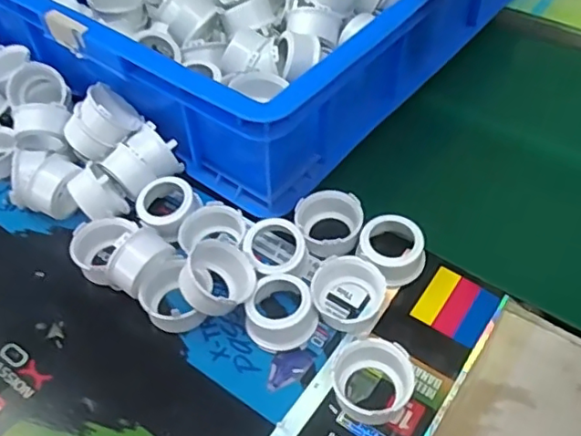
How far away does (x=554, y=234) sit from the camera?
0.76m

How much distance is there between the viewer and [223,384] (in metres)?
0.41

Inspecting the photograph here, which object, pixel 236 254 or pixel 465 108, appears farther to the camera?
pixel 465 108

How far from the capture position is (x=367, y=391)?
1.325ft

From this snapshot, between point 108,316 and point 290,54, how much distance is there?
10.21 inches

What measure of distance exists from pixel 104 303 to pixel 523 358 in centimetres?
32.0

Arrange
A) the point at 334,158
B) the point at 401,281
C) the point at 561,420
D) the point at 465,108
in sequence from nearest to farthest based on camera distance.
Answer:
the point at 561,420 → the point at 401,281 → the point at 334,158 → the point at 465,108

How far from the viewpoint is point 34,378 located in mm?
404

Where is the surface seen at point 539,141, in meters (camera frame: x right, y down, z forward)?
(0.311, -0.095, 0.726)

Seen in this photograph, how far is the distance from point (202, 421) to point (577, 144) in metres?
0.57

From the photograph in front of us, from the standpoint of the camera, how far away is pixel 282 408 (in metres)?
0.40

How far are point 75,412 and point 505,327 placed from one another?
0.31 metres

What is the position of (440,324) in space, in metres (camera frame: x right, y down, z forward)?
(0.111, 0.079, 0.431)

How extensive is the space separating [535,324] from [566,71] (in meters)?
0.39

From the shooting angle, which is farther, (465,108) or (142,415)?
(465,108)

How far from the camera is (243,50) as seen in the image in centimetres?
49.1

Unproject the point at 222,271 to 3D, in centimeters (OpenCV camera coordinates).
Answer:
(-5.2, 4.1, 44.1)

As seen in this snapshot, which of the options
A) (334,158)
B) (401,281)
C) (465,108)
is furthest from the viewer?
(465,108)

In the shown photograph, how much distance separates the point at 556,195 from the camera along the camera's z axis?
743mm

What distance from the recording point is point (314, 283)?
436 millimetres

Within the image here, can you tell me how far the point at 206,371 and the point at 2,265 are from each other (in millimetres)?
202

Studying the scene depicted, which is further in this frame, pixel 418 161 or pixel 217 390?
pixel 418 161

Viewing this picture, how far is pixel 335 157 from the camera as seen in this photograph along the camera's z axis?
0.52 metres
